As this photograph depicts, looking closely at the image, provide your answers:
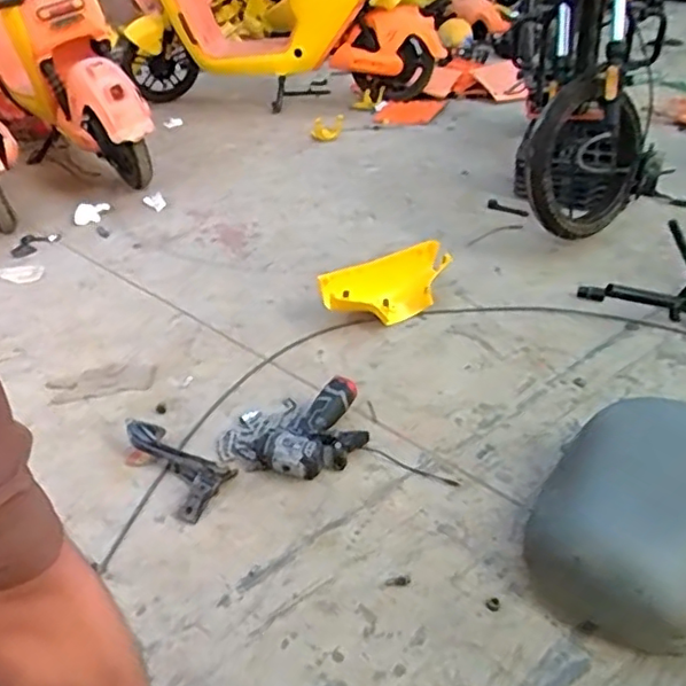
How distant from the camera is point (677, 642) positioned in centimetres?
78.5

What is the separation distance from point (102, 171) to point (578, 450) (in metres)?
1.791

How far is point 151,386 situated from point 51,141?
4.811 feet

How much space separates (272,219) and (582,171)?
811 mm

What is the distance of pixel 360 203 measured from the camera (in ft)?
5.963

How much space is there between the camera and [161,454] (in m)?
1.079

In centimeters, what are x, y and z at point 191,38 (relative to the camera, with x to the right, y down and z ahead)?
(-58.9, -118.0, 255.2)

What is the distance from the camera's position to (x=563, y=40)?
1.406m

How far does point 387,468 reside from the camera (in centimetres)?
108.1

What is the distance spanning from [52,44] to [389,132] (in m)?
1.122

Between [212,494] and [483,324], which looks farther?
[483,324]

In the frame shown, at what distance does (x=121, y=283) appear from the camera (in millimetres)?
1607

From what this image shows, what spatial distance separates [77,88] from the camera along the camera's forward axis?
5.998ft

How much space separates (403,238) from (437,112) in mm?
829

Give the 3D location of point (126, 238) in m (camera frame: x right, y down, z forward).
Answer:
(-0.574, -0.279, 1.760)

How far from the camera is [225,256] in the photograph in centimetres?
169.5

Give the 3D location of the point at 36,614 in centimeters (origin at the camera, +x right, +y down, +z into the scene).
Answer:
(-21.7, 19.1, 47.3)

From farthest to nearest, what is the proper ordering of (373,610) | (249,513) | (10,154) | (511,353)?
(10,154) > (511,353) > (249,513) > (373,610)

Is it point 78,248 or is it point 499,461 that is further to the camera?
point 78,248

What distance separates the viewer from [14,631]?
47.1 centimetres

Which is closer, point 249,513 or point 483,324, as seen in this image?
point 249,513

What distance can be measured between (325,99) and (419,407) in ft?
6.209

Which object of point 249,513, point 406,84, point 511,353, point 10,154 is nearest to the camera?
point 249,513
